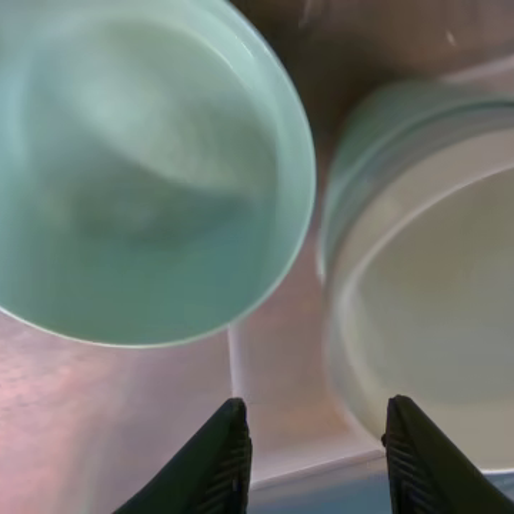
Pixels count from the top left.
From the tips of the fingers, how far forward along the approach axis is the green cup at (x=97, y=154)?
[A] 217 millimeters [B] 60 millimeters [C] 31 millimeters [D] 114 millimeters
D
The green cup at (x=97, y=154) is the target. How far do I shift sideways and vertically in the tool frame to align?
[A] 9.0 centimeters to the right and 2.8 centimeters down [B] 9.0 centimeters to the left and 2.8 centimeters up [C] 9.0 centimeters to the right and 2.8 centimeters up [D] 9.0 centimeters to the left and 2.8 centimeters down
B
